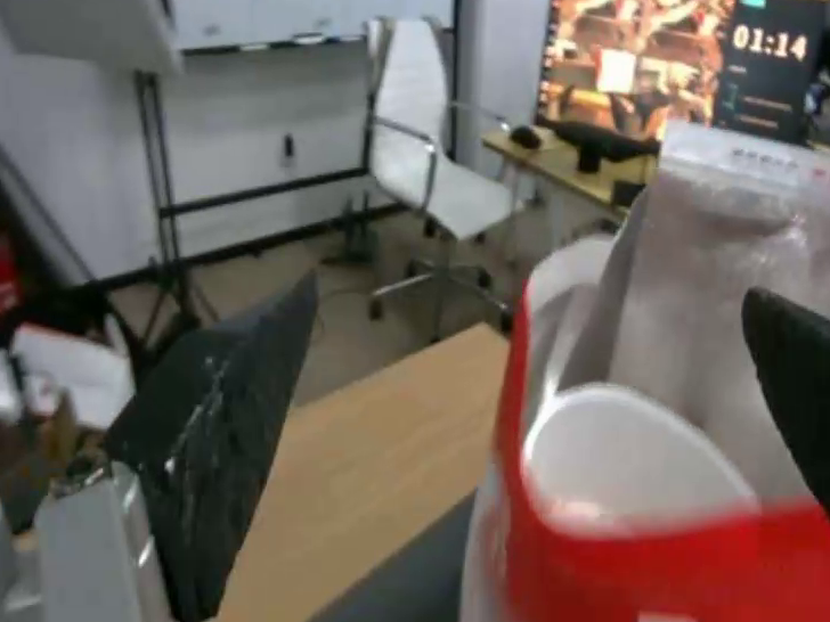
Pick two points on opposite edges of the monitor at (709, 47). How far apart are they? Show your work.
True span ≈ 61.3 cm
Edges: (547, 26), (814, 62)
Apparent span = √((814 − 547)² + (62 − 26)²) = 269 px
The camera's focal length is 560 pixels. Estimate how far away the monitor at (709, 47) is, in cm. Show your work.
Distance = focal length × true span ÷ apparent span = 560 × 61.3 ÷ 269 = 127.6 cm
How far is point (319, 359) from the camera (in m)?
2.316
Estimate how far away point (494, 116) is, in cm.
302.3
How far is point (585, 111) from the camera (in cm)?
138.4
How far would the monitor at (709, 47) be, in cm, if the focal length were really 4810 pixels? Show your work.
Distance = focal length × true span ÷ apparent span = 4810 × 61.3 ÷ 269 = 1096.1 cm
